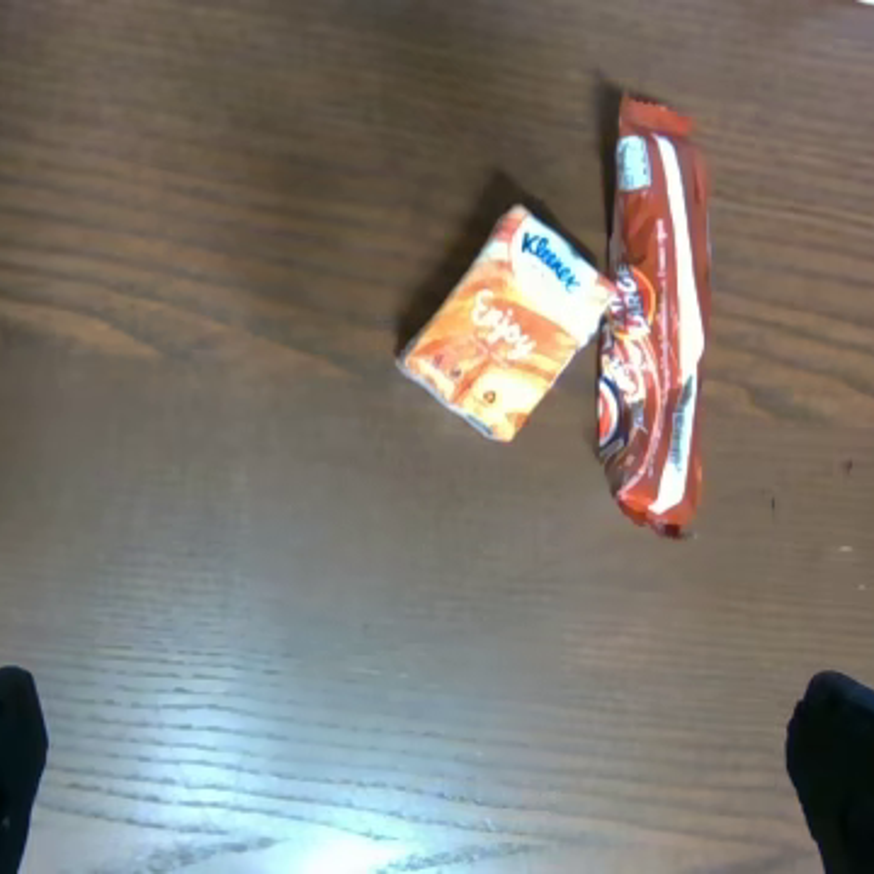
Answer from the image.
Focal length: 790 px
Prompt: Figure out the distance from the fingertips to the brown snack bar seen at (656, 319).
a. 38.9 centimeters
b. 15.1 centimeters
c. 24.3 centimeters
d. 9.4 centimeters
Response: c. 24.3 centimeters

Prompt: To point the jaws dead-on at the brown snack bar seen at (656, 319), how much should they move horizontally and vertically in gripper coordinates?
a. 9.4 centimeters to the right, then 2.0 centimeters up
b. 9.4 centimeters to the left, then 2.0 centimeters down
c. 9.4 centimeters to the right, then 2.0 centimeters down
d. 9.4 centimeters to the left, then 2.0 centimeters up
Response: c. 9.4 centimeters to the right, then 2.0 centimeters down

